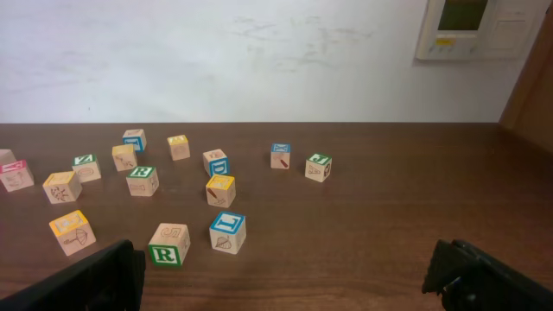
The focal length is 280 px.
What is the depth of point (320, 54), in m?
0.57
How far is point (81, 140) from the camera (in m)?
0.55
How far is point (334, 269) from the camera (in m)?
0.29
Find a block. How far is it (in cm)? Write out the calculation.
Position in the image: (72, 229)
Edge pixels: (64, 215), (81, 249)
Size in the image = √((81 - 64)² + (249 - 215)²) = 38 px
Actual size ≈ 4.1 cm
Distance = focal length × actual size / size in the image = 280 × 4.1 / 38 = 30.2 cm
